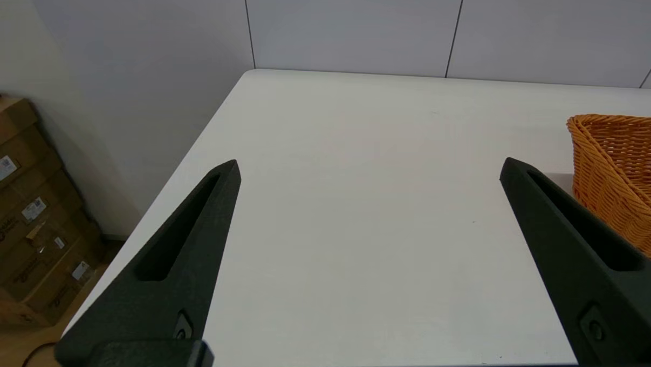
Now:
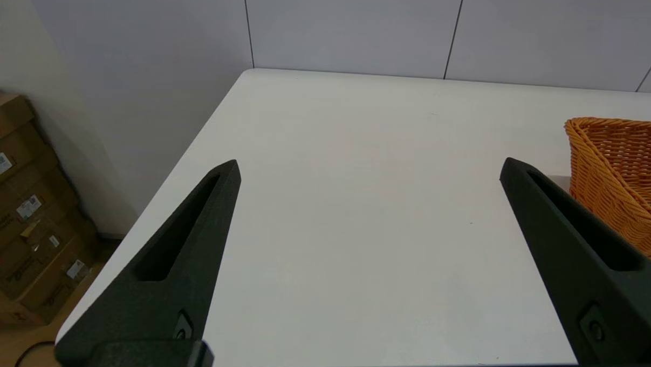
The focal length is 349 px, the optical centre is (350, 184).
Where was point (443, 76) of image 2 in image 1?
[445, 74]
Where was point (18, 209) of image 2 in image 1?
[23, 211]
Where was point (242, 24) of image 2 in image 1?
[243, 24]
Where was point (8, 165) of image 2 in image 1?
[13, 167]
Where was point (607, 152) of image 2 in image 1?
[610, 149]
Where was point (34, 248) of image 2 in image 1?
[40, 250]
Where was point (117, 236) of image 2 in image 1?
[121, 237]
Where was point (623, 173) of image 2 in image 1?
[627, 170]
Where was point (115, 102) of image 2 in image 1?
[117, 104]
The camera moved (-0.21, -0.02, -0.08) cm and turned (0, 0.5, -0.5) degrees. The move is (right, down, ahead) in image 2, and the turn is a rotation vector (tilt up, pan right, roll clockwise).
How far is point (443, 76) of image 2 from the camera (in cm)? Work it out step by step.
Match in image 1: (445, 74)
Lens distortion: small
Without the rotation = (445, 74) rotated by (0, -0.5, 0.5) degrees = (443, 75)
Parallax in y = 75 - 76 = -1 px, too small to triangulate
Depth by eye ≈ 64.7 cm
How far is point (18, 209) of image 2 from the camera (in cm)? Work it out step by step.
Match in image 1: (23, 211)
Lens distortion: small
Without the rotation = (23, 211) rotated by (0, -0.5, 0.5) degrees = (17, 208)
Parallax in x = 17 - 18 = -1 px, too small to triangulate
Depth by eye ≈ 82.1 cm
